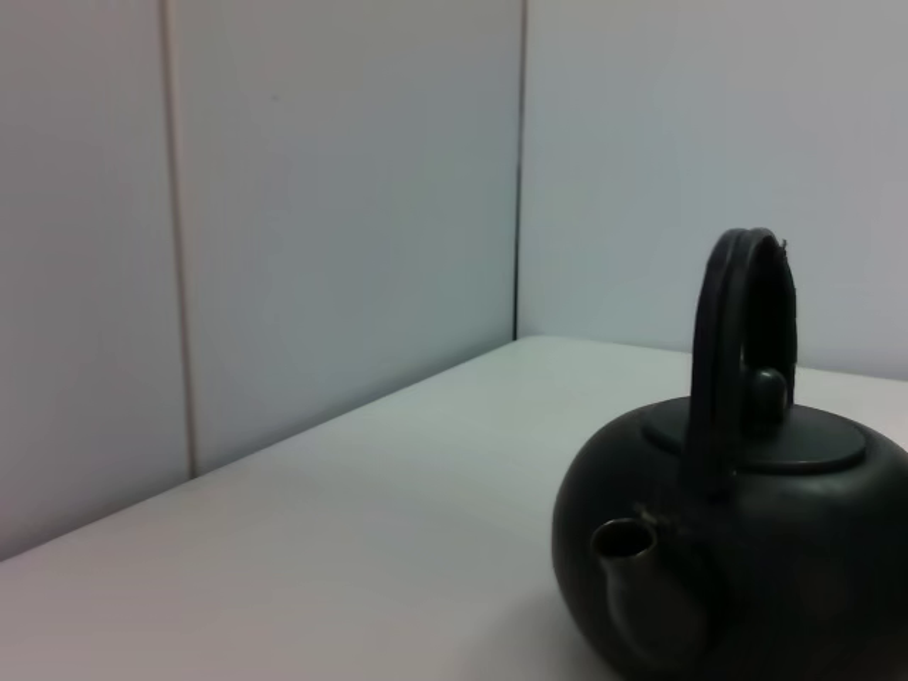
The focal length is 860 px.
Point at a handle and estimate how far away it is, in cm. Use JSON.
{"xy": [735, 341], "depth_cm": 25.6}
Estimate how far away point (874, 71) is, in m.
0.617
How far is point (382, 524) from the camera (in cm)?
42.0
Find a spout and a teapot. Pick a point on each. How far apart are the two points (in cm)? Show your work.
Spout: at (660, 617), depth ≈ 23.5 cm
Teapot: at (729, 525), depth ≈ 24.8 cm
Offset across the image ≈ 3.2 cm
Depth offset = 24.8 - 23.5 = 1.3 cm
Distance = √(offset across the image² + depth offset²) = √(3.2² + 1.3²) = 3.5 cm
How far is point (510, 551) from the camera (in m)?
0.392
